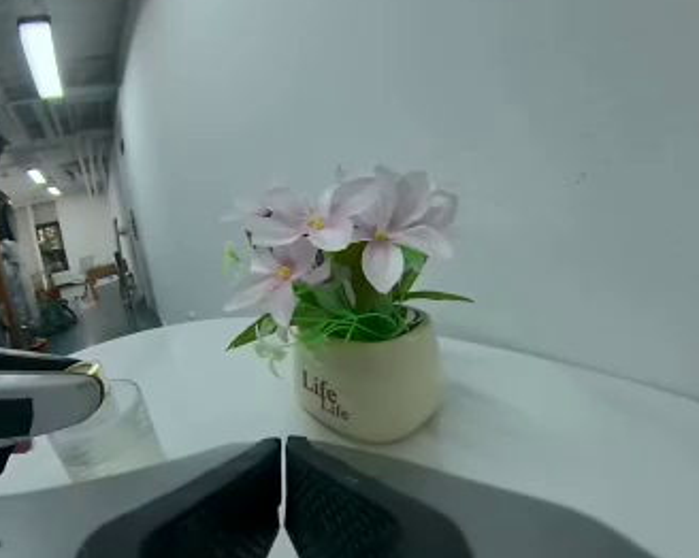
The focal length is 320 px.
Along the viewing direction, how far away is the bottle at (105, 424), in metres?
approximately 0.129 metres

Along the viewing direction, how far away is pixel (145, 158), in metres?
approximately 1.593 metres

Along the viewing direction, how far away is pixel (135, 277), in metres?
approximately 3.310 metres

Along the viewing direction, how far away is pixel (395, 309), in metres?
approximately 0.215 metres

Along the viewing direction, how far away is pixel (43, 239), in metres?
approximately 2.803 metres

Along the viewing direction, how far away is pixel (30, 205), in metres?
approximately 2.650 metres

